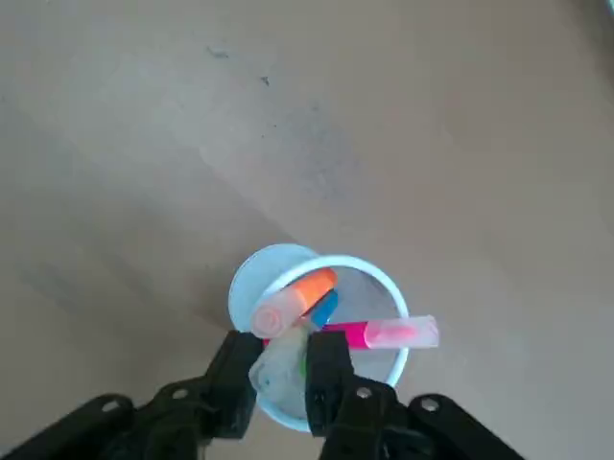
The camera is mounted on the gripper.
**Question:** Which one's further back, the point at <489, 365> or the pink pen @ <389, 333>? Reply in plain English.
**Answer:** The point at <489, 365> is the more distant one.

